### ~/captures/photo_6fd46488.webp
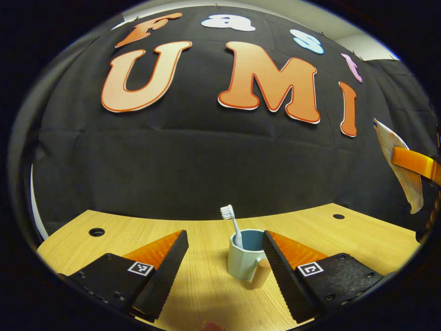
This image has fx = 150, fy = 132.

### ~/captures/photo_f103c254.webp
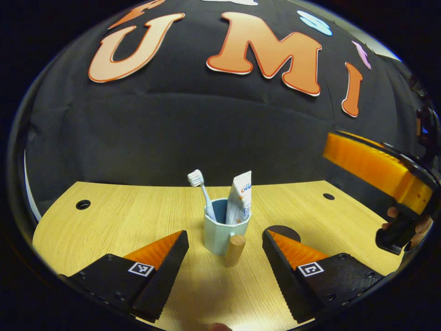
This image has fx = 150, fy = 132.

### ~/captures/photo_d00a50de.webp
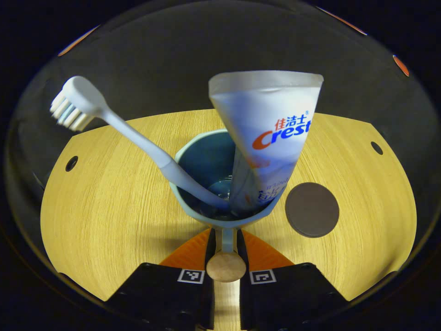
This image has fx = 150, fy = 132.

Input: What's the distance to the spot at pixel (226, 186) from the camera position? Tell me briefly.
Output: Somewhere near 18.7 centimetres.
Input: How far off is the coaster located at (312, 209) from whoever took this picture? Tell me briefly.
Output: The camera is 19.9 centimetres from the coaster located at (312, 209).
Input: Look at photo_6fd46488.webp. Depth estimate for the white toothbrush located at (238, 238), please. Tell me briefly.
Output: The depth is 21.9 centimetres.
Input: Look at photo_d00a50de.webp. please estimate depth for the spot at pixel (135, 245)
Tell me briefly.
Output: The depth is 17.4 centimetres.
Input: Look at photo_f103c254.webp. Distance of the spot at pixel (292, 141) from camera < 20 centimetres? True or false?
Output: False
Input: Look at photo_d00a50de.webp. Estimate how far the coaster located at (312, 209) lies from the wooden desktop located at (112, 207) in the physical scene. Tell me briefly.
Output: roughly 35.6 centimetres
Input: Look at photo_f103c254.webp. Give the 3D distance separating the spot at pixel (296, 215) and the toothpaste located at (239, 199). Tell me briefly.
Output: I'd say 28.7 centimetres.
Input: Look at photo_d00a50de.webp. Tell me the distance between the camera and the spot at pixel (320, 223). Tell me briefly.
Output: It's 18.6 centimetres away.
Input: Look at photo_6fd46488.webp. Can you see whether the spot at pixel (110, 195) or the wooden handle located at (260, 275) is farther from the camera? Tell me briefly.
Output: Probably the spot at pixel (110, 195).
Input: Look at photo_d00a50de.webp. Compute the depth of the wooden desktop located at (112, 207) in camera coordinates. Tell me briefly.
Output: Estimated at 21.1 centimetres.
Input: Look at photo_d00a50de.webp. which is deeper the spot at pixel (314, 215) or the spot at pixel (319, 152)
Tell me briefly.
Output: The spot at pixel (319, 152) lies farther out.
